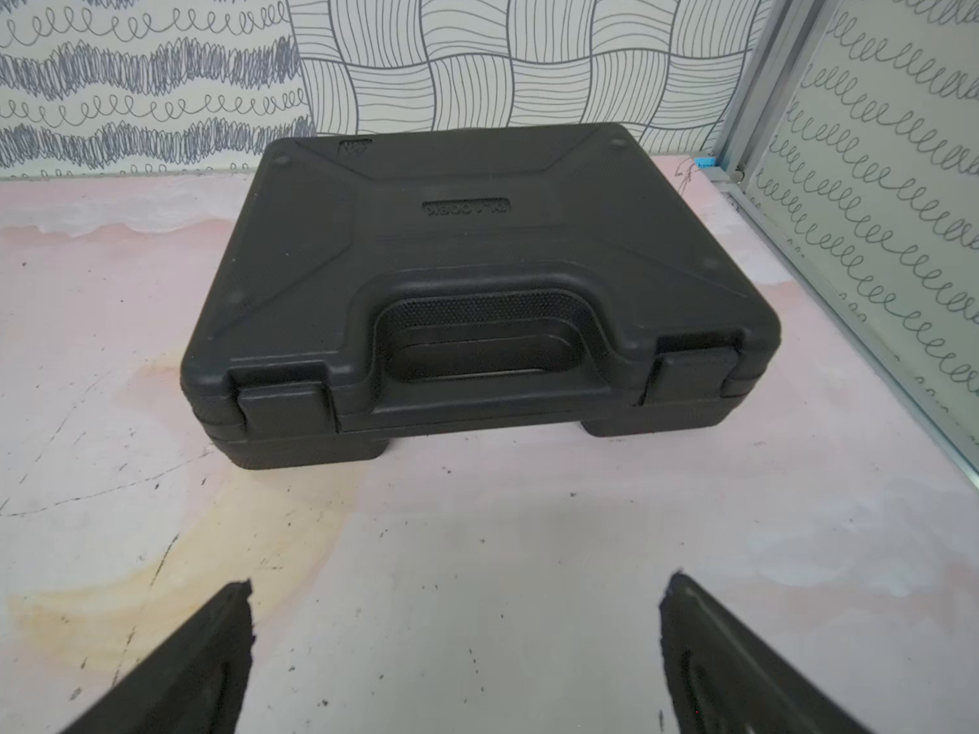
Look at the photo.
Planning a pinch grasp on the black tool case: how wide is it? No need to be exact. Say it as you would aloud.

twenty-two centimetres

Say the depth of the black tool case. No need to be exact. Say it as you would aloud.

nineteen centimetres

